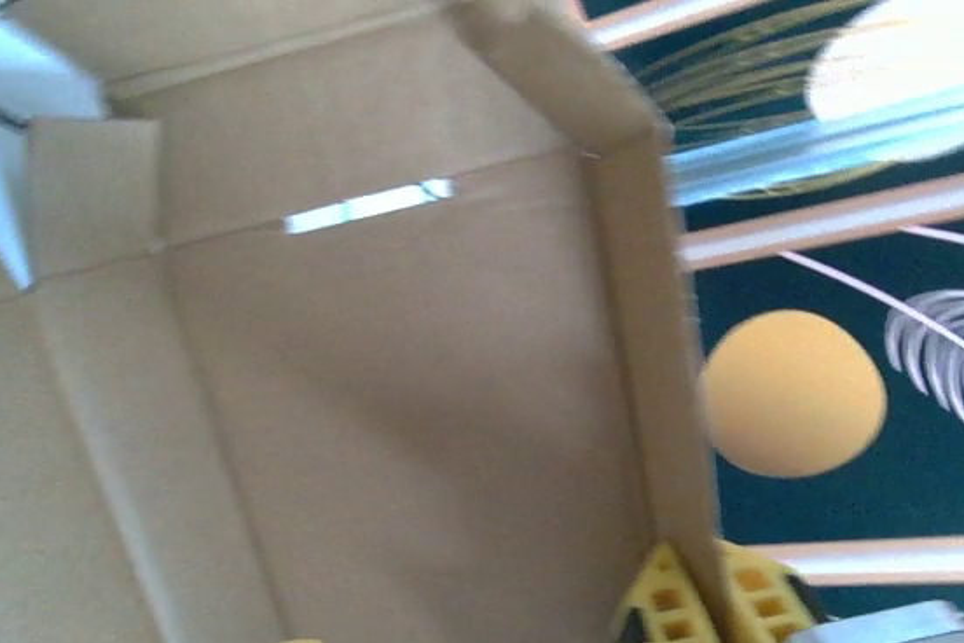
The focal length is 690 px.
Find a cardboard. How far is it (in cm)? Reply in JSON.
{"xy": [458, 470], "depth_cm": 27.4}
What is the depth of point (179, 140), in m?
0.255
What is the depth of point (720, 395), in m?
0.750
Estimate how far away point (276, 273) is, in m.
0.260
